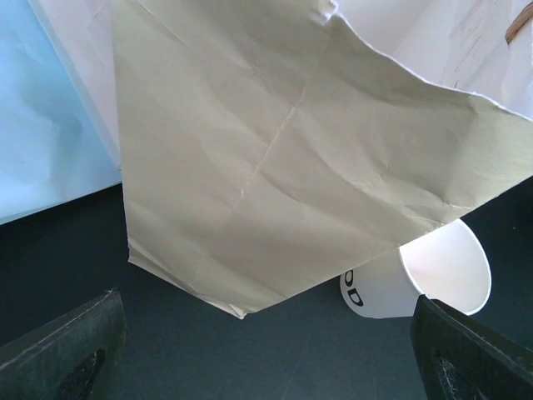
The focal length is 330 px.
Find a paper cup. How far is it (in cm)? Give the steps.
Location: (443, 266)
Endpoints: (362, 315), (485, 257)
Size in the image = √((485 - 362)² + (315 - 257)²) = 136 px
True size ≈ 12.0 cm
Distance from the camera = focal length × true size / size in the image = 330 × 12.0 / 136 = 29.1 cm
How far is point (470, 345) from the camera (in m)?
0.068
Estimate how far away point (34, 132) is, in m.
0.265
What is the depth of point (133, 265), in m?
0.277
